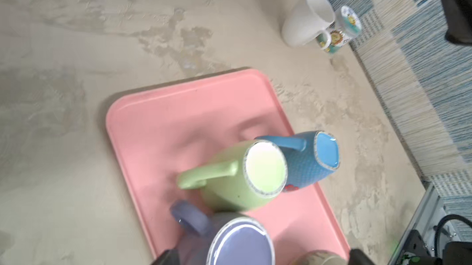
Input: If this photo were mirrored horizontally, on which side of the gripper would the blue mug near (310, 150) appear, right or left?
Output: Left
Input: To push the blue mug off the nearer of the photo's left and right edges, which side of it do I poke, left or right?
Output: Left
